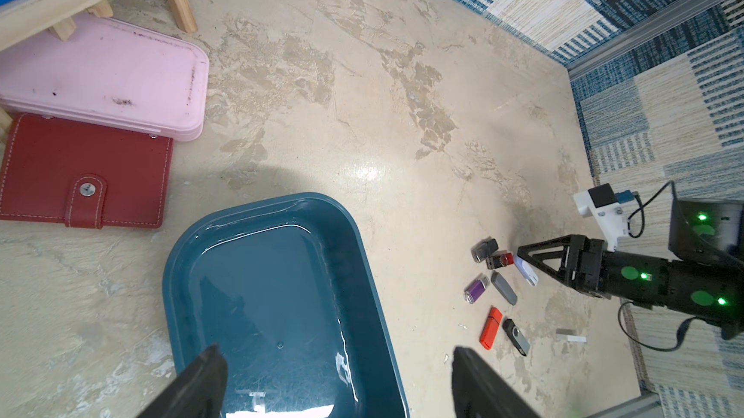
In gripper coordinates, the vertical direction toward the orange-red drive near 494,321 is down.
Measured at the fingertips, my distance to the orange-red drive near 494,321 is 16 in.
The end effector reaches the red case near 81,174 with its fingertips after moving 8 in to the left, 0 in up and 6 in forward.
